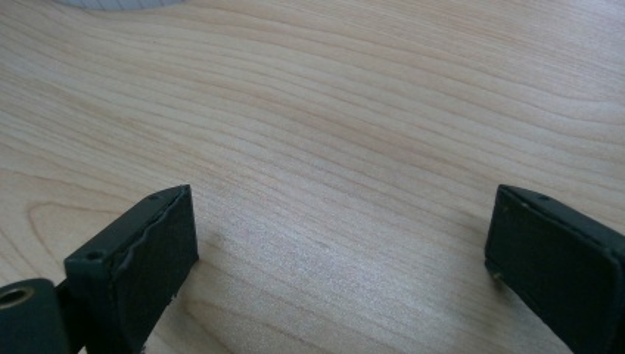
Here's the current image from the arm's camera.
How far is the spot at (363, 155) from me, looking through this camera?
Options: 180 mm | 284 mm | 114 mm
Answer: 114 mm
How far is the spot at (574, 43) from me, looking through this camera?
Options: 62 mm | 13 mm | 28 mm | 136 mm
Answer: 136 mm
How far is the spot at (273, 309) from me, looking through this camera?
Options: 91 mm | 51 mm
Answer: 91 mm
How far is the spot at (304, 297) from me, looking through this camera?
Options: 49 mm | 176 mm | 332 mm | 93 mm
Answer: 93 mm
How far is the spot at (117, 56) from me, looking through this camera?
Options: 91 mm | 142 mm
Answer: 142 mm
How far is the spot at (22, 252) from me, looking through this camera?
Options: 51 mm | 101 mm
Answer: 101 mm
